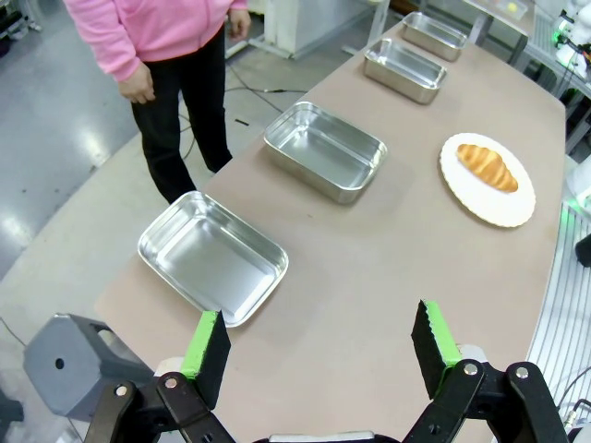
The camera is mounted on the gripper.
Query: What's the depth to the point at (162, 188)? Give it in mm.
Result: roughly 1301 mm
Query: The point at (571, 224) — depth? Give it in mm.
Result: roughly 735 mm
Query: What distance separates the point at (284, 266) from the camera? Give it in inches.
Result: roughly 16.4 in
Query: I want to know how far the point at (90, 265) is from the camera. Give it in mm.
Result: roughly 1365 mm
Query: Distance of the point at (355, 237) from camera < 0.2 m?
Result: no
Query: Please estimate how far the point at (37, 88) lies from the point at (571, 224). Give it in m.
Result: roughly 3.253 m
